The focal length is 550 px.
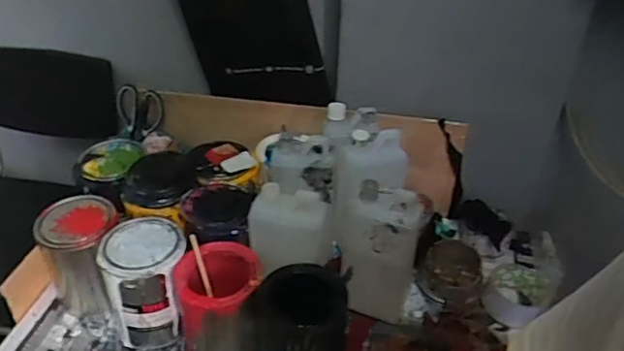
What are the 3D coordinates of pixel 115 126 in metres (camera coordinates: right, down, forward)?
(-0.409, -0.102, 1.150)

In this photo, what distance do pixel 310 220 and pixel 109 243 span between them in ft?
0.868

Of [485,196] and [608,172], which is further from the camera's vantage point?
[485,196]

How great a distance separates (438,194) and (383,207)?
11.14 inches

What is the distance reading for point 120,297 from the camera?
70.5cm

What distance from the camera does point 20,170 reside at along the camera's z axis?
1.198m

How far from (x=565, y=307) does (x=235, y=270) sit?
431mm

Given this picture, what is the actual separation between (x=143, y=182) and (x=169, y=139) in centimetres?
20.3

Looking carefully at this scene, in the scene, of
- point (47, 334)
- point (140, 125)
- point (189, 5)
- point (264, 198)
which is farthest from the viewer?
point (189, 5)

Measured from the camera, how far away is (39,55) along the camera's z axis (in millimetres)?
1078

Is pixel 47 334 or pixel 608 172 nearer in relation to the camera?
pixel 47 334

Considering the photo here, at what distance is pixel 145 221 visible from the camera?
0.759 m

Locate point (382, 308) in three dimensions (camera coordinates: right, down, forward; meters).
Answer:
(0.103, 0.195, 0.806)

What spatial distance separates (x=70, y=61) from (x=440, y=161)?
2.382ft

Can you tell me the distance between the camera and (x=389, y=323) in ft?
2.646

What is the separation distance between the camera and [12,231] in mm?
1447

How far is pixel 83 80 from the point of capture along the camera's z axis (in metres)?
1.088

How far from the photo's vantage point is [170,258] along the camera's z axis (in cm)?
70.1

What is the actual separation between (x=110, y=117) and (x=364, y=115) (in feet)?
1.845

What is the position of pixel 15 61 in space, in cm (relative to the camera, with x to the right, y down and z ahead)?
(-58.0, -22.2, 107.7)

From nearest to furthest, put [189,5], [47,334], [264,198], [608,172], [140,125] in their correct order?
[264,198] < [47,334] < [608,172] < [140,125] < [189,5]

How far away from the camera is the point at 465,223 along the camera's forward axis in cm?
93.1
